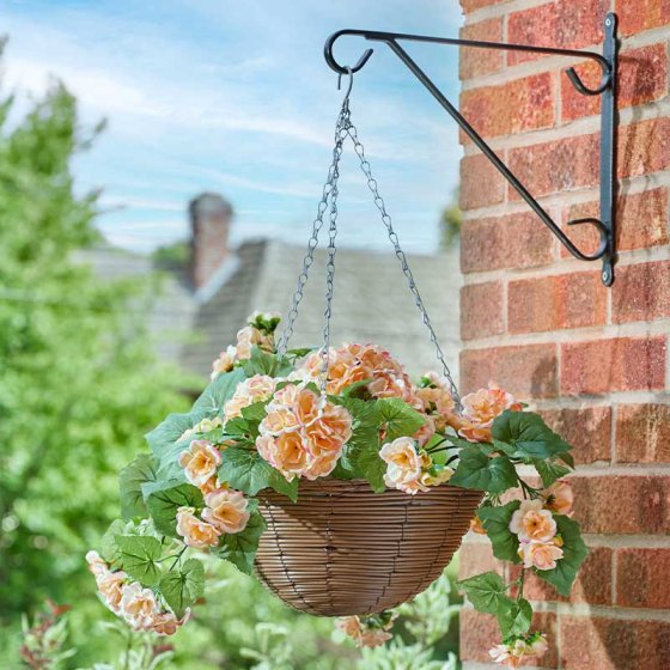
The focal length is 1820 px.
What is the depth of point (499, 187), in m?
2.682
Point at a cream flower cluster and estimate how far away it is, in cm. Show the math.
Position in the image: (215, 499)
Endpoints: (201, 440), (215, 546)
Size in pixels = √((215 − 201)² + (546 − 440)²) = 107 px
Real size ≈ 13.4 cm
Depth = focal length × real size ÷ size in pixels = 1820 × 13.4 ÷ 107 = 227.9 cm
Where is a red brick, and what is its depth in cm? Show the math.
Position in the image: (613, 365)
Endpoints: (561, 370), (664, 360)
Size in pixels = √((664 − 561)² + (370 − 360)²) = 103 px
Real size ≈ 14.2 cm
Depth = focal length × real size ÷ size in pixels = 1820 × 14.2 ÷ 103 = 250.9 cm
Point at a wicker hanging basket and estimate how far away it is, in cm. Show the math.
Position in the image: (359, 544)
Endpoints: (256, 559), (467, 528)
Size in pixels = √((467 − 256)² + (559 − 528)²) = 213 px
Real size ≈ 27.4 cm
Depth = focal length × real size ÷ size in pixels = 1820 × 27.4 ÷ 213 = 234.1 cm
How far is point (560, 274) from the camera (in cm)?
258.3
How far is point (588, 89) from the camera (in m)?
2.520
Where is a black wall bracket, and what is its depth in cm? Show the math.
Position in the image: (482, 145)
Endpoints: (341, 30), (614, 186)
Size in pixels = √((614 − 341)² + (186 − 30)²) = 314 px
Real size ≈ 43.1 cm
Depth = focal length × real size ÷ size in pixels = 1820 × 43.1 ÷ 314 = 249.8 cm
